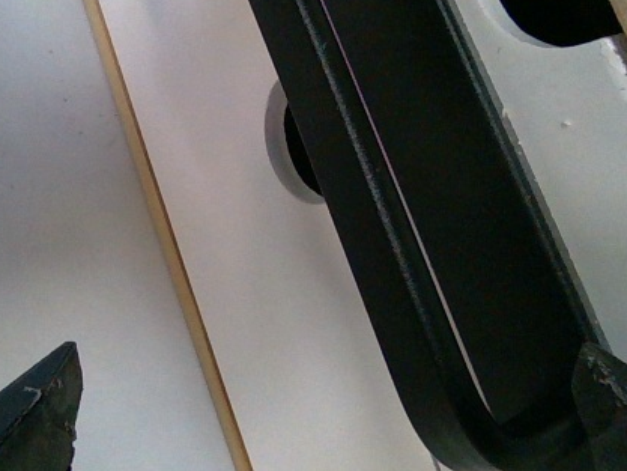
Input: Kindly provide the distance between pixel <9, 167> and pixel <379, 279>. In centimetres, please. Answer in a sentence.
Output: The real-world distance between pixel <9, 167> and pixel <379, 279> is approximately 19.1 centimetres.
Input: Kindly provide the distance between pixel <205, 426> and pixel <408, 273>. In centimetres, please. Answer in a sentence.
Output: The real-world distance between pixel <205, 426> and pixel <408, 273> is approximately 17.3 centimetres.
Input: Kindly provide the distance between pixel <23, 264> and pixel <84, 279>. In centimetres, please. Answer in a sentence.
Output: The real-world distance between pixel <23, 264> and pixel <84, 279> is approximately 2.5 centimetres.
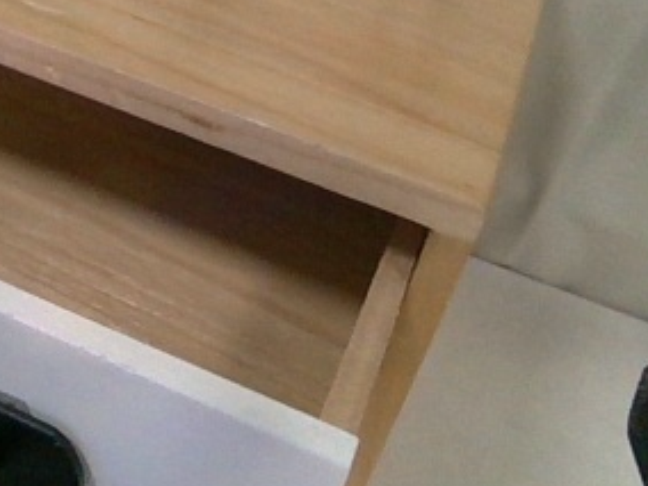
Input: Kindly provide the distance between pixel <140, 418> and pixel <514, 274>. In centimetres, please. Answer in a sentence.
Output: The real-world distance between pixel <140, 418> and pixel <514, 274> is approximately 45.6 centimetres.
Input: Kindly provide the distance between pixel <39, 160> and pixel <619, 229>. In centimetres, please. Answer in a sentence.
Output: The real-world distance between pixel <39, 160> and pixel <619, 229> is approximately 35.5 centimetres.
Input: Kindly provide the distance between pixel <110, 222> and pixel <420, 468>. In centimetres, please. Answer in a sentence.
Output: The real-world distance between pixel <110, 222> and pixel <420, 468> is approximately 21.0 centimetres.
